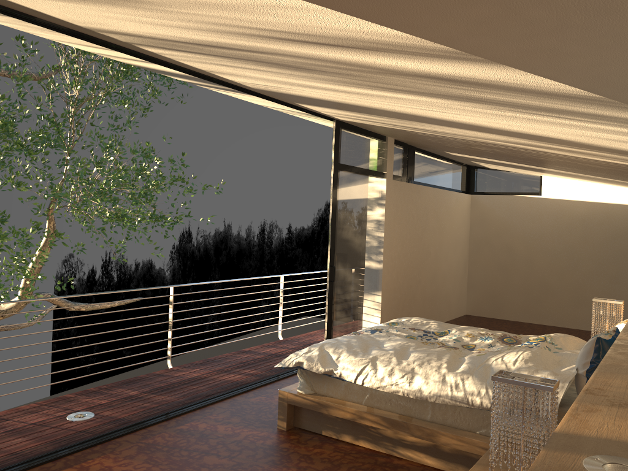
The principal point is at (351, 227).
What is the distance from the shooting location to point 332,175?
18.0ft

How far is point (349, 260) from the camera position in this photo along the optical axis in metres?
5.83

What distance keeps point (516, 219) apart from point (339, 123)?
4152 mm

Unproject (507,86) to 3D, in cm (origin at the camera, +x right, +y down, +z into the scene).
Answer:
(73, -67, 256)

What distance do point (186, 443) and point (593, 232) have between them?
657 centimetres

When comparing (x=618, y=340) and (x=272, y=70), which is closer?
(x=618, y=340)

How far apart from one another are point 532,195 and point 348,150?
13.1 feet

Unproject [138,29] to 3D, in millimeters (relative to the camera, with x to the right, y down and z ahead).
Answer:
(-1088, -1014, 2772)

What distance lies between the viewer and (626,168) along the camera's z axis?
5182 mm

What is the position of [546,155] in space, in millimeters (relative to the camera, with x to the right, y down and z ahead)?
(1908, -706, 5323)

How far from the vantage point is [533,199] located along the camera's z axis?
841 centimetres

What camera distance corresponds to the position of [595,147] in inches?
162

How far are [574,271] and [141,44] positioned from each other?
22.6 ft

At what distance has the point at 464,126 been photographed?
4.27 m

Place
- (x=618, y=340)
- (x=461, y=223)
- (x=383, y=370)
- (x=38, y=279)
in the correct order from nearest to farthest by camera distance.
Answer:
1. (x=618, y=340)
2. (x=383, y=370)
3. (x=38, y=279)
4. (x=461, y=223)

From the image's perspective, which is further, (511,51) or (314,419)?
(314,419)

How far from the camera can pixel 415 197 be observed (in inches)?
279

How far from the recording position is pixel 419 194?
7190 mm

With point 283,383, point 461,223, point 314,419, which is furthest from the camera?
point 461,223

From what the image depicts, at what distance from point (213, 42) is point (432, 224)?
206 inches

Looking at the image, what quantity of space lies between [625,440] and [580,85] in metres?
1.57

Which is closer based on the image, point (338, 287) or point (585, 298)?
point (338, 287)

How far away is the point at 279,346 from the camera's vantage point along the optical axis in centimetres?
614
